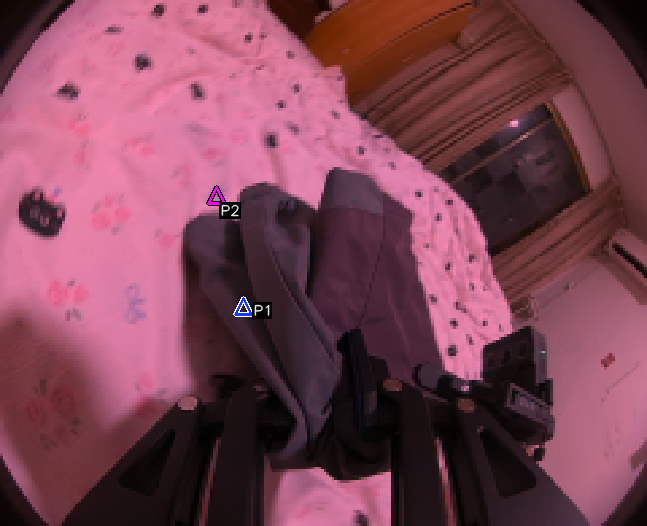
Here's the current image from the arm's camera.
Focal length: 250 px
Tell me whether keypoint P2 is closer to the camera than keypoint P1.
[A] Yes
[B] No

B

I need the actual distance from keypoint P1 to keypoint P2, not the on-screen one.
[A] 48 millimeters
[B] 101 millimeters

B

